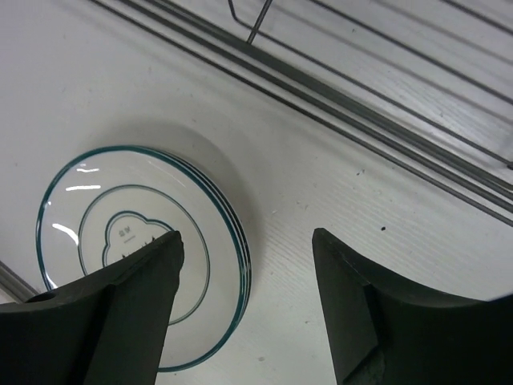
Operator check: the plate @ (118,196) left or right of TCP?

Left, judging by the image.

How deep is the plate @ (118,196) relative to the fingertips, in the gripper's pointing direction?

About 97 mm along the axis.

